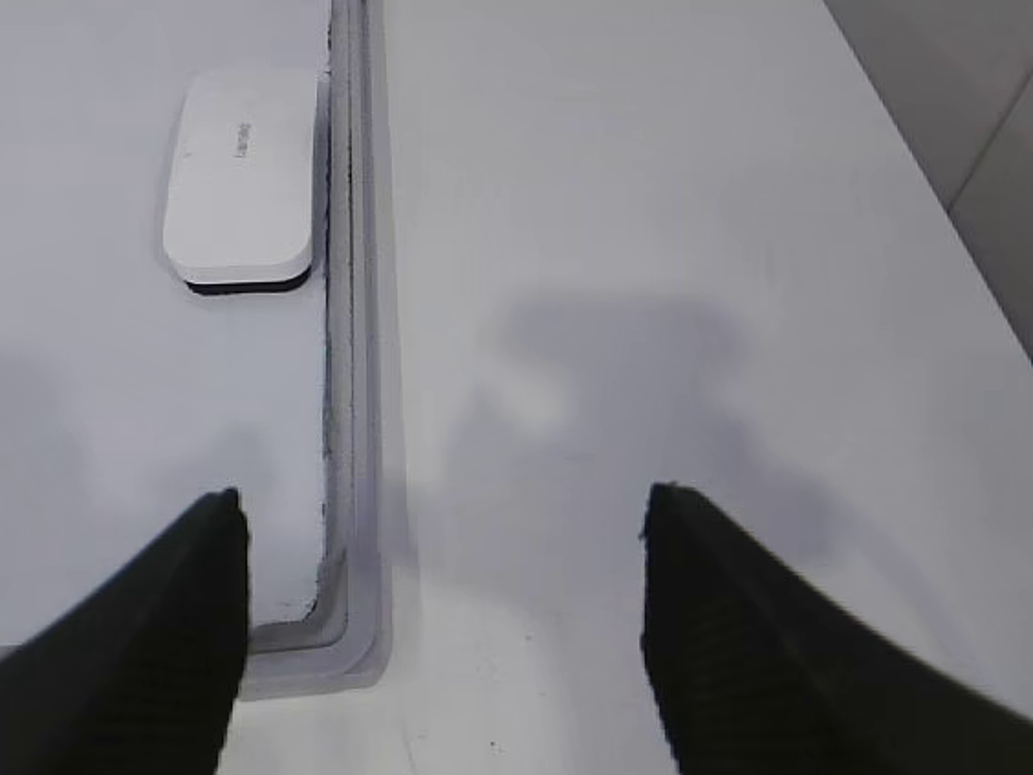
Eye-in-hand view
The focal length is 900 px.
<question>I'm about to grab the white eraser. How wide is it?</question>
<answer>6.0 centimetres</answer>
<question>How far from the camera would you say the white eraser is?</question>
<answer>36.9 centimetres</answer>
